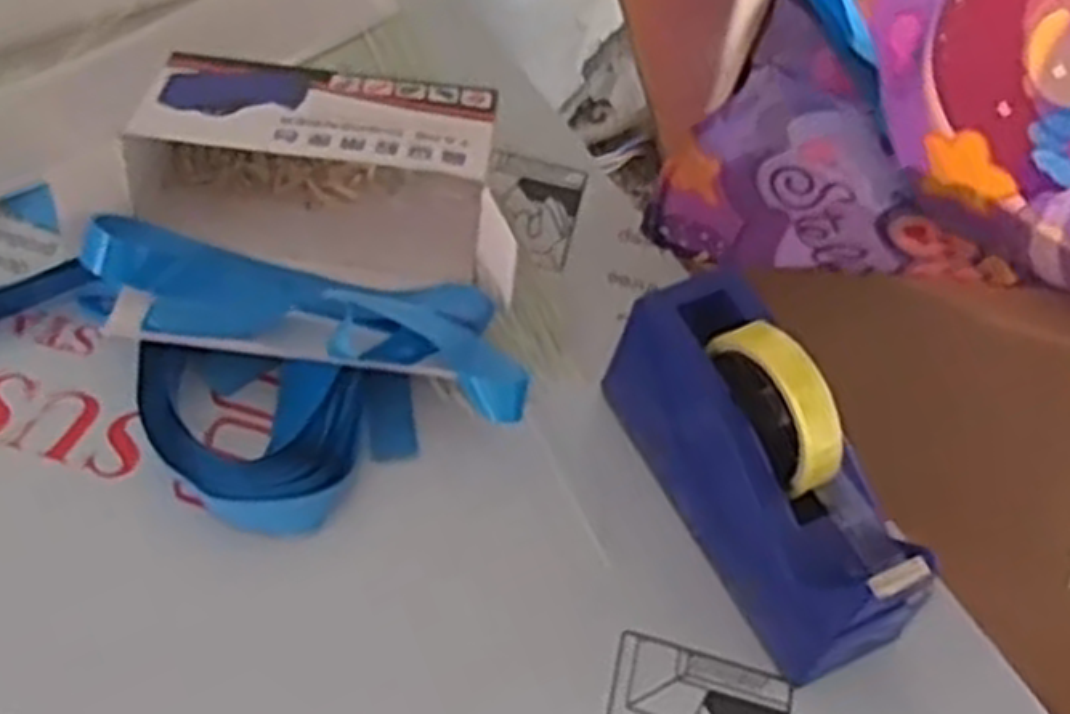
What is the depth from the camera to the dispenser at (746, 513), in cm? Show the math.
Edges: (652, 292), (879, 646)
Real size across the line of sight: about 22.1 cm
Size in the image = sqrt((879 - 652)^2 + (646 - 292)^2) = 421 px
Focal length: about 1200 px
Depth = focal length * real size / size in the image = 1200 * 22.1 / 421 = 63.0 cm
